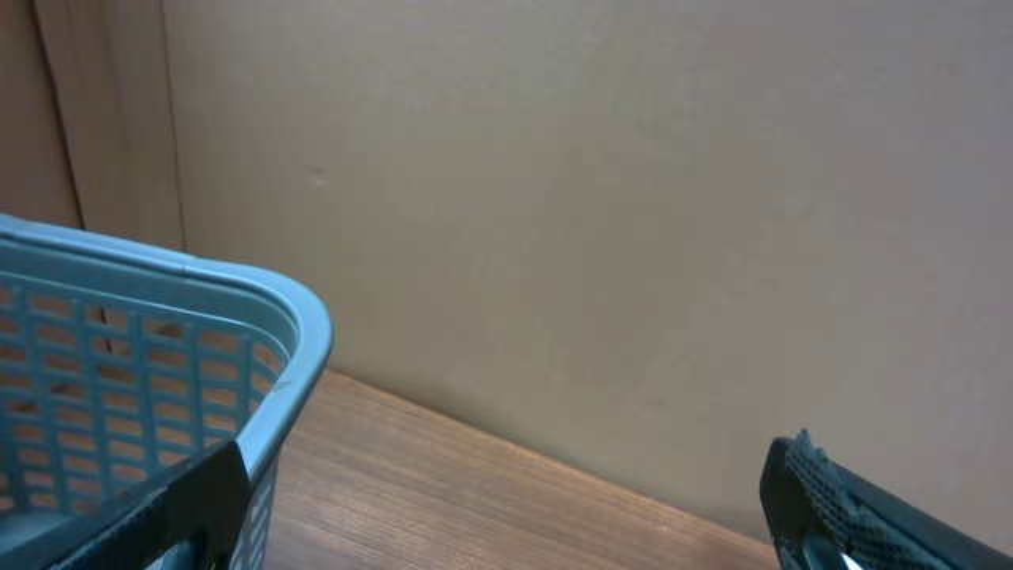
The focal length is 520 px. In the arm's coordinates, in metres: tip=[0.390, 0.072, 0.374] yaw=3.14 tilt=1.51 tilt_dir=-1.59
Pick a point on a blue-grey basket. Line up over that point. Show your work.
Blue-grey basket: pixel (166, 342)
Where the gripper would land: below the image
Gap right in the image ≈ -0.186 m
Gap up in the image ≈ 0.200 m
Image right, in the arm's axes = (cos(yaw), sin(yaw)) = (cos(3.14), sin(3.14)) = (-1.000, 0.002)
Image up, in the arm's axes = (-sin(yaw), cos(yaw)) = (-0.002, -1.000)
Move = gap right × image right + gap up × image up = -0.186 × (-1.000, 0.002) + 0.200 × (-0.002, -1.000) = (0.186, -0.200) m
Target = tip + move = (0.390, 0.072) + (0.186, -0.200) = (0.576, -0.128) m
Distance to move = √(0.186² + (-0.200)²) = 0.273 m
Already lined up (within 0.02 m)? 0.273 ≥ 0.02, so no
